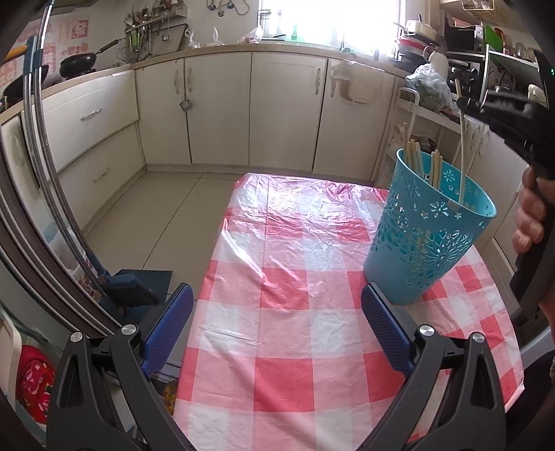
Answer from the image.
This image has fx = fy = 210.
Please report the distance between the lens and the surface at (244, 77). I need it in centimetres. Approximately 88 centimetres.
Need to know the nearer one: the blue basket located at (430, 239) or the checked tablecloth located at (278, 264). The blue basket, it seems.
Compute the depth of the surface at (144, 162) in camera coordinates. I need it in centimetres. Approximately 122 centimetres.
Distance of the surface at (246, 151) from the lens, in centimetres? Around 116 centimetres.
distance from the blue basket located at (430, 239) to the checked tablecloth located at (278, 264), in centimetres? About 18 centimetres.
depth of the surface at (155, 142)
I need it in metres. 1.12 metres or so.
